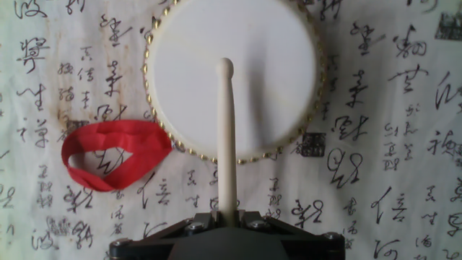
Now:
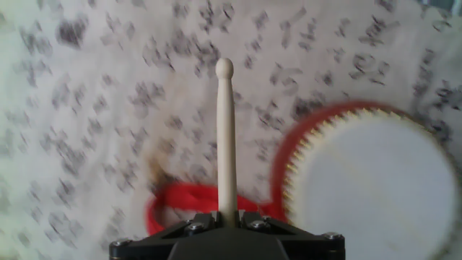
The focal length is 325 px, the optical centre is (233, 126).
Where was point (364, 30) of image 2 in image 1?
out of view
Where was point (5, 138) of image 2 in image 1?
out of view
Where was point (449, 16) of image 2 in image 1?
out of view
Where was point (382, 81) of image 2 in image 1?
out of view
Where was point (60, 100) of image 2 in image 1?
out of view
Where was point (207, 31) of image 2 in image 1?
out of view
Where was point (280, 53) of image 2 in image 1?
out of view
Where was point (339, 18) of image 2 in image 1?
out of view
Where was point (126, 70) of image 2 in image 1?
out of view
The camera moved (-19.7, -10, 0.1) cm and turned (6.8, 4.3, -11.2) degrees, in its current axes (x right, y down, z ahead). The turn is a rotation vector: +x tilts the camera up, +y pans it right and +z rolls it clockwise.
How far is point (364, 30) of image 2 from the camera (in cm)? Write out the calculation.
In image 1: out of view, so can't triangulate
Depth by eye ≈ 38.3 cm
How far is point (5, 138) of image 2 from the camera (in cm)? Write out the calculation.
In image 1: out of view, so can't triangulate
Depth by eye ≈ 39.7 cm
